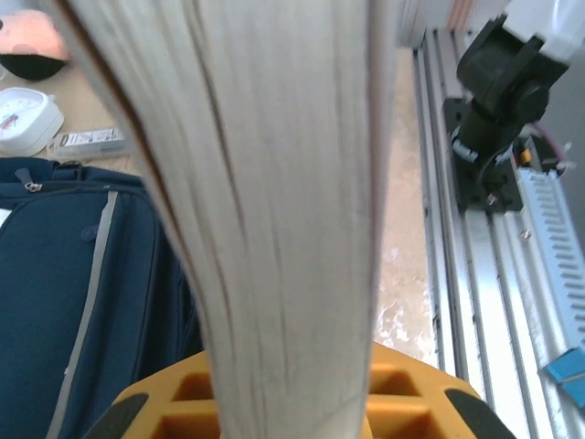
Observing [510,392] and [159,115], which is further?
[510,392]

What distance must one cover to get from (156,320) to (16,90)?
1.415 ft

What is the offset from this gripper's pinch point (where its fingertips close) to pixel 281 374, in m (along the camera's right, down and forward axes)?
(-0.003, -0.011, -0.039)

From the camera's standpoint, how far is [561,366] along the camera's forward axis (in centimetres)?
30.8

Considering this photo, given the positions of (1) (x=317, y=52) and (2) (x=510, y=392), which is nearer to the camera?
(1) (x=317, y=52)

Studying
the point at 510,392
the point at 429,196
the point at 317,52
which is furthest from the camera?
the point at 429,196

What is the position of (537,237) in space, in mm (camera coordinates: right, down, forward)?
(270, 19, 386)

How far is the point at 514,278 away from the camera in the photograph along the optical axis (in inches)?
14.15

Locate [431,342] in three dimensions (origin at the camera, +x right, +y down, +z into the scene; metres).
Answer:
(0.131, 0.113, 0.328)

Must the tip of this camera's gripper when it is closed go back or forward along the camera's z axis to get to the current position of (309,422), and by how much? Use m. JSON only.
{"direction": "back", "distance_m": 0.037}

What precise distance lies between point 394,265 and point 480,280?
8.6 centimetres

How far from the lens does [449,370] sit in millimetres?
318

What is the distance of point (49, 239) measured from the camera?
13.20 inches

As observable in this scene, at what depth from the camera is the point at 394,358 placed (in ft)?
0.243

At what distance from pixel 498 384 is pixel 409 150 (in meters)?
0.286

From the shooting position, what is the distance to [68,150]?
0.471 m

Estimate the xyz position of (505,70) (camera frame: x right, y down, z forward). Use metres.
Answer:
(0.205, -0.141, 0.336)

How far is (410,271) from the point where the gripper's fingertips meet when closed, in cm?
30.3

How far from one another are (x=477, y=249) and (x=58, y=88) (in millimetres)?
664

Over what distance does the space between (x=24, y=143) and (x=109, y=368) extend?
366 millimetres

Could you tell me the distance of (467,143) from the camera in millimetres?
427

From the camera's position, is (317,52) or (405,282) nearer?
(317,52)

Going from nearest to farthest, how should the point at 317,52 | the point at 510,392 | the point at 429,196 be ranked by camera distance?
1. the point at 317,52
2. the point at 510,392
3. the point at 429,196

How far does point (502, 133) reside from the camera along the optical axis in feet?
1.296

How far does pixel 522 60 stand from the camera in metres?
0.324

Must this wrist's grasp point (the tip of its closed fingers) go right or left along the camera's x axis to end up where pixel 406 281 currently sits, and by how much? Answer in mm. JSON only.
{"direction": "right", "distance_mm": 117}

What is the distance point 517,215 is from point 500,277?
3.38 inches
